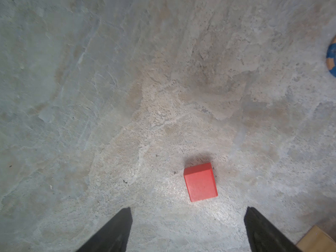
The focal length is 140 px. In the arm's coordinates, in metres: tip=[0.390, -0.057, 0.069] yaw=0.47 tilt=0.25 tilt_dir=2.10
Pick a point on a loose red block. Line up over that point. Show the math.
Loose red block: at (200, 182)
Where the gripper would land: (187, 178)
Offset right in the picture ≈ 0.013 m
Offset up in the picture ≈ -0.005 m
Picture right, in the arm's axes = (cos(yaw), sin(yaw)) = (cos(0.47), sin(0.47)) = (0.892, 0.453)
Picture up, in the arm's axes = (-sin(yaw), cos(yaw)) = (-0.453, 0.892)
Move = offset right * picture right + offset up * picture up = 0.013 * (0.892, 0.453) + (-0.005) * (-0.453, 0.892) = (0.014, 0.001) m
Target = tip + move = (0.390, -0.057) + (0.014, 0.001) = (0.404, -0.056) m
Distance to move = sqrt(0.014^2 + 0.001^2) = 0.014 m
Lined up before moving (within 0.02 m)? 0.014 < 0.02, so yes
